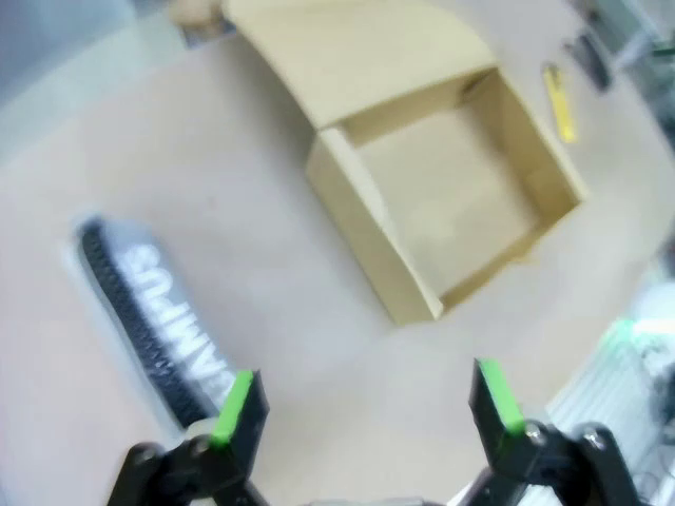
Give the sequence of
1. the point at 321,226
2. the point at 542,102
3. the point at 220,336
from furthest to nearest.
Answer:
the point at 542,102 > the point at 321,226 > the point at 220,336

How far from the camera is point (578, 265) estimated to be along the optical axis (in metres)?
0.47

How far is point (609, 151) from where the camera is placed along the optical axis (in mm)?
539

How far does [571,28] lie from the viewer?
601 millimetres

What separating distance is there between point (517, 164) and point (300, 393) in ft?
1.22

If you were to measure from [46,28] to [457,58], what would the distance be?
67.41 inches

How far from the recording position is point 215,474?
83mm

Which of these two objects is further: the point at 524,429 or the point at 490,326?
the point at 490,326

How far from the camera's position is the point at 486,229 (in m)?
0.43

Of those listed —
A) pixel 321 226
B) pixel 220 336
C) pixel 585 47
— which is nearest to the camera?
pixel 220 336

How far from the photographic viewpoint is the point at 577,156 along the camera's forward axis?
1.667ft

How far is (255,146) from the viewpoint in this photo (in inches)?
15.13

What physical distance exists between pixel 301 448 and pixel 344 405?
61 mm

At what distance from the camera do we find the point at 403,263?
0.31m

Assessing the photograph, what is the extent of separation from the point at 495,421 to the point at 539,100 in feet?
1.88

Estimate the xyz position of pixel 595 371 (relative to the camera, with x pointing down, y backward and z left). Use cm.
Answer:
(22.1, -60.9, -50.4)

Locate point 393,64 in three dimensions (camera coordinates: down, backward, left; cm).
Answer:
(-19.3, -34.5, -5.6)

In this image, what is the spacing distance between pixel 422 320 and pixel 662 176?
0.71 metres

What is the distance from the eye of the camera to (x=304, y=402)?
34.8 centimetres

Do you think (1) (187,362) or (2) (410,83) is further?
(2) (410,83)

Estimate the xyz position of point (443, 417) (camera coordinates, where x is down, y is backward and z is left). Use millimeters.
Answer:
(172, -380, -114)

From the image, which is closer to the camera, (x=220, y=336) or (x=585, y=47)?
(x=220, y=336)

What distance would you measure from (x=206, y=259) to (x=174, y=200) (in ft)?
0.23
